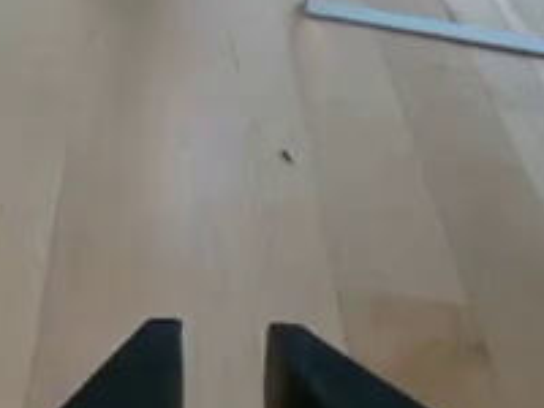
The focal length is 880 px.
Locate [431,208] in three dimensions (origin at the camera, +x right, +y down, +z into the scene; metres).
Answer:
(0.059, 0.002, 0.346)

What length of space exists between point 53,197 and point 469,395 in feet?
0.479

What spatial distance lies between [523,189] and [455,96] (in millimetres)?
67

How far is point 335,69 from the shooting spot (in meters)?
0.412

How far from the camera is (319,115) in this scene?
37.6 centimetres

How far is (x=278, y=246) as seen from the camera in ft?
0.996

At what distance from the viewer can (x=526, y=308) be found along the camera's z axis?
0.314m

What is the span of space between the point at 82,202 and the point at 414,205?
0.418 feet

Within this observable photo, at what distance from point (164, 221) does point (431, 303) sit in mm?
93

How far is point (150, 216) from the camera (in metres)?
0.298

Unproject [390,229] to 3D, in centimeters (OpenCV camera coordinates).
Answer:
(4.1, 0.9, 32.8)

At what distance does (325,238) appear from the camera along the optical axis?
315mm

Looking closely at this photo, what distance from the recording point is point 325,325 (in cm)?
28.0

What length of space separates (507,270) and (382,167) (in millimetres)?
63

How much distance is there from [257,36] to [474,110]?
10.4cm

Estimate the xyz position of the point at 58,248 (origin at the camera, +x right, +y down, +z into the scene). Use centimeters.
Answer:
(-6.8, 1.4, 27.3)

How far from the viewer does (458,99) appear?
16.57 inches

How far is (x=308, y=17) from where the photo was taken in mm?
449
